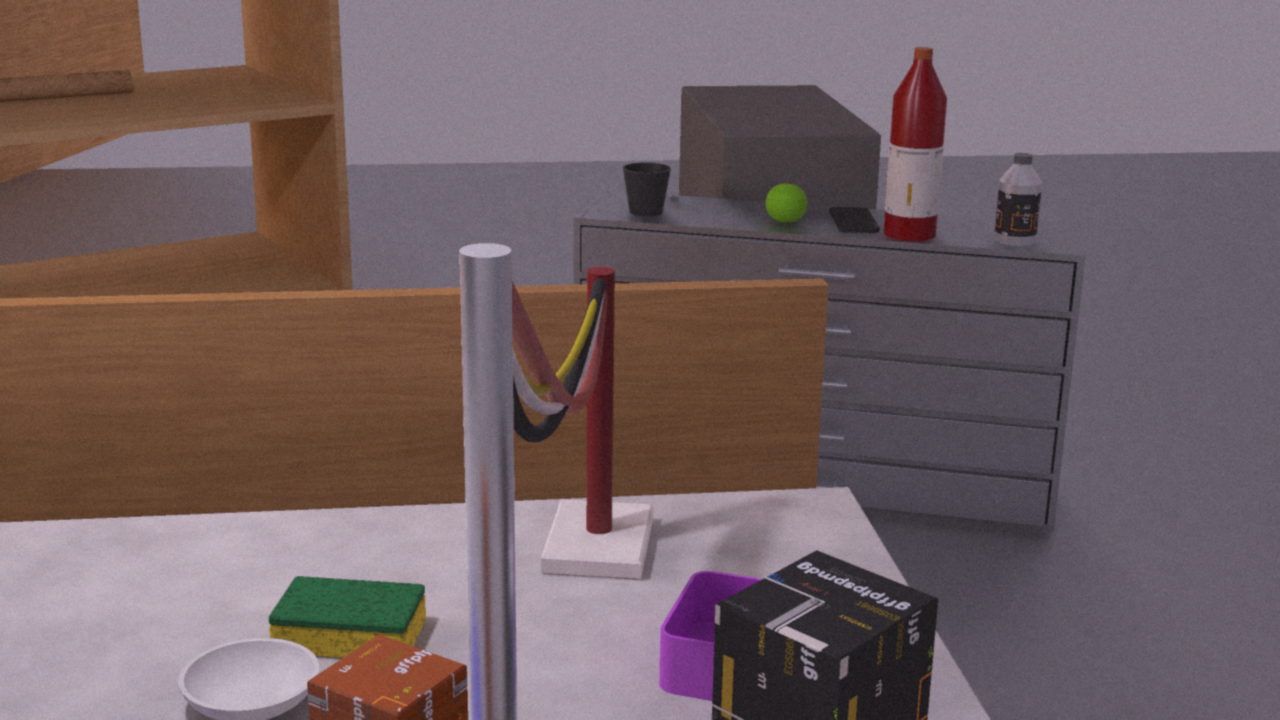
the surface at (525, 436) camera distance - 772 millimetres.
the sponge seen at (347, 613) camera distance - 996 millimetres.
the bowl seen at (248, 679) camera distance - 963 millimetres.
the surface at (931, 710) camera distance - 950 millimetres.
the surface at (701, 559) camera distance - 1131 millimetres.
